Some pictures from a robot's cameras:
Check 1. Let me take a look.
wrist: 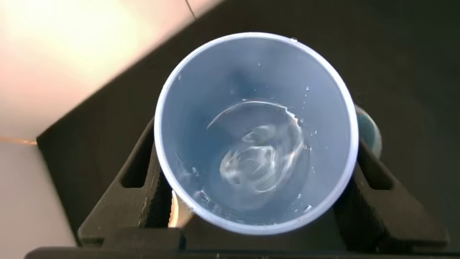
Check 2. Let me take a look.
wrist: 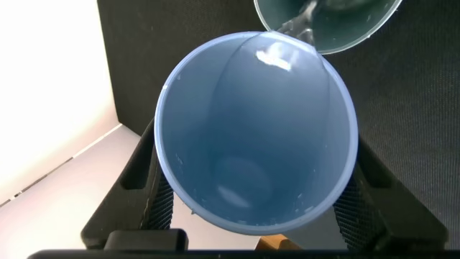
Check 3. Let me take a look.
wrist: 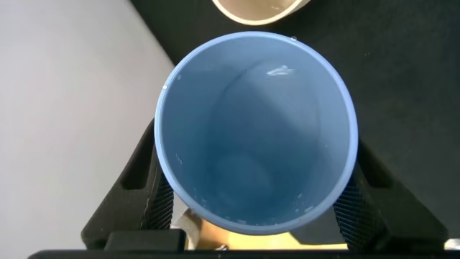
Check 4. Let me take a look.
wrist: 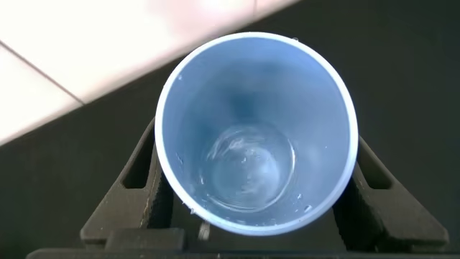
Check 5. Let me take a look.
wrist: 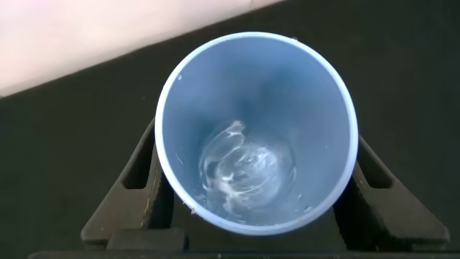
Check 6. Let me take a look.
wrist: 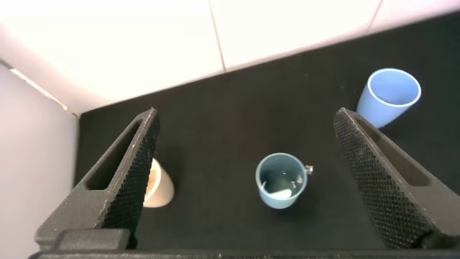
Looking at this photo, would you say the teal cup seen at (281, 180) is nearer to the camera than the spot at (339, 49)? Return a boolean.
true
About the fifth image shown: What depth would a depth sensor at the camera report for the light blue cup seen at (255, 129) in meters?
0.131 m
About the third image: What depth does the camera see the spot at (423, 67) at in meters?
0.204 m
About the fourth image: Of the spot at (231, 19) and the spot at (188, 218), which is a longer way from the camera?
the spot at (231, 19)
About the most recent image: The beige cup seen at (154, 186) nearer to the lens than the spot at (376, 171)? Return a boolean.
false
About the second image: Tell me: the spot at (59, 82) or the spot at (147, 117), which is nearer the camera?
the spot at (59, 82)
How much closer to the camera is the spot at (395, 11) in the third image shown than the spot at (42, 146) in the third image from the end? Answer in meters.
0.190 m
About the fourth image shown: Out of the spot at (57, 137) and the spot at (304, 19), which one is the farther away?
the spot at (304, 19)
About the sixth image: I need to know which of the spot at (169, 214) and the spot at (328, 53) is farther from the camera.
the spot at (328, 53)
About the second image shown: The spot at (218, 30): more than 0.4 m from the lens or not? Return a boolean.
false
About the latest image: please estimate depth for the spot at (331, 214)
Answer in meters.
0.395 m
